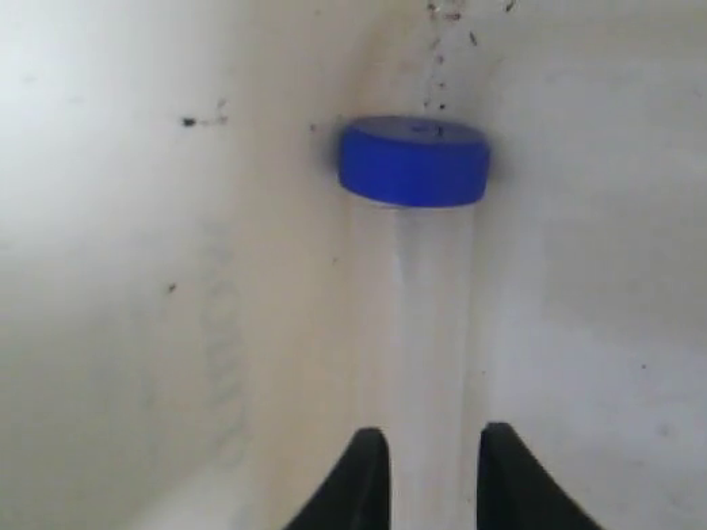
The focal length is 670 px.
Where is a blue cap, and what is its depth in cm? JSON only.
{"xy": [412, 160], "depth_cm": 13.8}
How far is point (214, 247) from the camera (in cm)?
13.4
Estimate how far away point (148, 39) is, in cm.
10.8
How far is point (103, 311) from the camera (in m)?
0.115
